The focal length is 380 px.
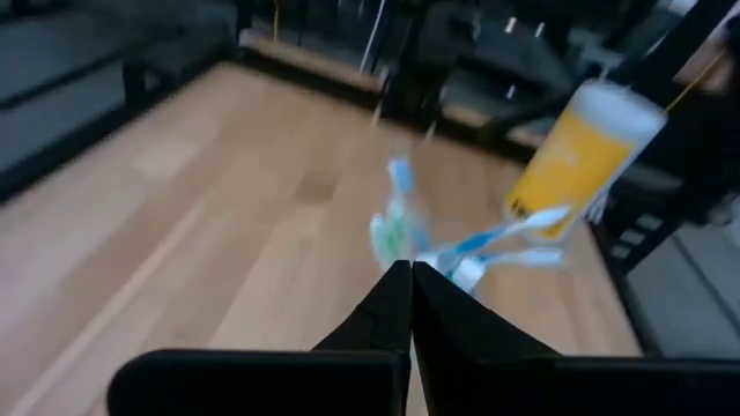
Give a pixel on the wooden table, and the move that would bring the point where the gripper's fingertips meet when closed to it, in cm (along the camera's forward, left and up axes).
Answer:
[209,232], offset (29.4, 18.7, -0.4)

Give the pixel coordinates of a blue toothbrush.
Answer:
(401,177)

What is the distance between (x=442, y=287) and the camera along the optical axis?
8.6cm

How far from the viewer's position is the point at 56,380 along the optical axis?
26.7 centimetres

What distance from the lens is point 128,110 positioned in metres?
0.500

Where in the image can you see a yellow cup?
[578,151]

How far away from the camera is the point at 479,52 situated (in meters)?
1.012

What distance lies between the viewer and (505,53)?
1067mm

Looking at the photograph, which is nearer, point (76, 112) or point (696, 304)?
point (76, 112)

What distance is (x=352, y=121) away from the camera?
26.57 inches

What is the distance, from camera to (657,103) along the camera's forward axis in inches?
24.24

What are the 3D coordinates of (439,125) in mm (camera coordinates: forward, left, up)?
(724, -129, 167)

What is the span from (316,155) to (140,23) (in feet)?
9.422

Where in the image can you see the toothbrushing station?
(430, 253)

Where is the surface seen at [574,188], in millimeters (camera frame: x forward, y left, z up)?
(488, -263, 30)

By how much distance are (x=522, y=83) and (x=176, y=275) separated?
99.3 centimetres

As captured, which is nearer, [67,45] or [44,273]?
[44,273]

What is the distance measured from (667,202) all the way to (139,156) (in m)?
0.937

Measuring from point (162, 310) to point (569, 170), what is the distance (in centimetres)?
48.5

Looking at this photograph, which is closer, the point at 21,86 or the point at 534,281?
the point at 534,281

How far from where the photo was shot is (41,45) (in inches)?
82.40
